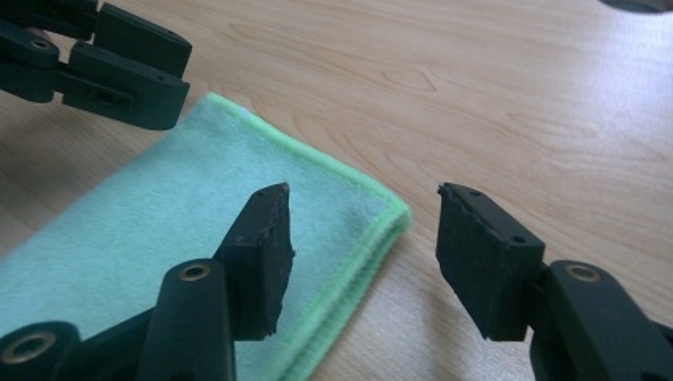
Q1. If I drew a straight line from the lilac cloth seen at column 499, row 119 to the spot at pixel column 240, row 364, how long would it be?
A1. no lilac cloth visible

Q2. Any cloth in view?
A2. yes

